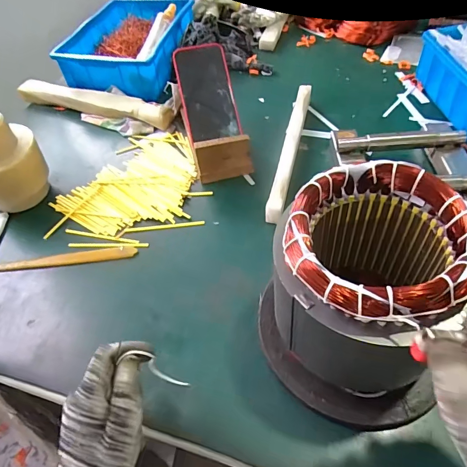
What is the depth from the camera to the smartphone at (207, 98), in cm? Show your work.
Edge pixels: (194, 45), (215, 139)
Physical span across the view ≈ 15.1 cm
Span in pixels = √((215 − 194)² + (139 − 45)²) = 96 px
Focal length ≈ 370 px
Distance from the camera = focal length × physical span ÷ span in pixels = 370 × 15.1 ÷ 96 = 58.2 cm
